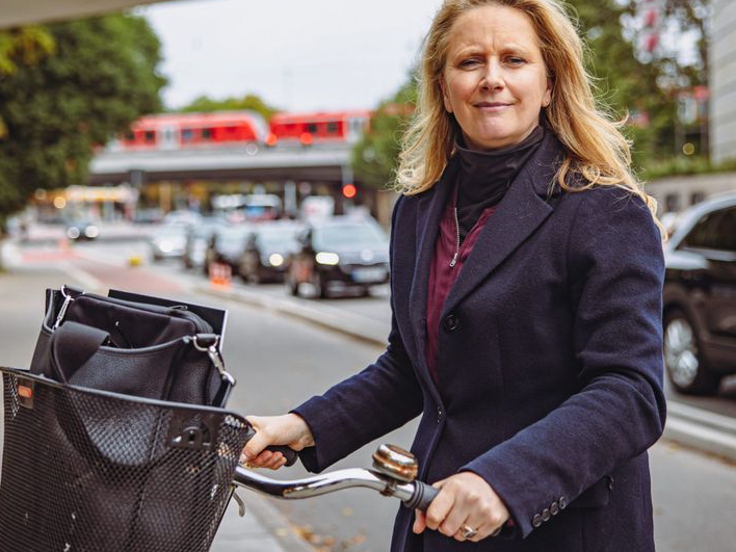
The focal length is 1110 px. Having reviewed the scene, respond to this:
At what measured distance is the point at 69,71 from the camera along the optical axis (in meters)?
30.2

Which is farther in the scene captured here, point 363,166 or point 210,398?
point 363,166

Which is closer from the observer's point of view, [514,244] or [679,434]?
[514,244]

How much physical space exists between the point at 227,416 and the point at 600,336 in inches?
25.5

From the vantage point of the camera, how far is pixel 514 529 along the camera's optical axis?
5.87 feet

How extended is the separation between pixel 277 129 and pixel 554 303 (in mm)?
73302

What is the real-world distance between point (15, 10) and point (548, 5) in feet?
44.7

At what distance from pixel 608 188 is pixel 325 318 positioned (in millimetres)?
14954

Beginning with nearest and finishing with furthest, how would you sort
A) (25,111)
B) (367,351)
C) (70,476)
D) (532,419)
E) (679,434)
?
(70,476) → (532,419) → (679,434) → (367,351) → (25,111)

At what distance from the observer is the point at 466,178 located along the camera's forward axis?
2178 millimetres

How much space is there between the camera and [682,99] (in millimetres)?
42145

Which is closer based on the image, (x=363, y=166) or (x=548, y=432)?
(x=548, y=432)

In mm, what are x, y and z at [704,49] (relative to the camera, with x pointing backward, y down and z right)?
(-38958, -7812, 11564)

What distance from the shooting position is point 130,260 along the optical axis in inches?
1586

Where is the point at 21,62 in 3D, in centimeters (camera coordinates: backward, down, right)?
(-2887, -563, -915)

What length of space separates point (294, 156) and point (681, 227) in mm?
68353

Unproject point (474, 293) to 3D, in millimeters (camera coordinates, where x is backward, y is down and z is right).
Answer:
(-2002, 31, 190)

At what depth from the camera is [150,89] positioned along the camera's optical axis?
33.4 m

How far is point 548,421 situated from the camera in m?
1.84

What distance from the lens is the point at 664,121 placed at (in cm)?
5259

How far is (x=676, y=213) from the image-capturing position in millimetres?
30104

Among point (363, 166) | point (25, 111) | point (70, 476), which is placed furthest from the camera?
point (363, 166)

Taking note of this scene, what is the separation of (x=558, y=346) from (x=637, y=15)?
38.8 m
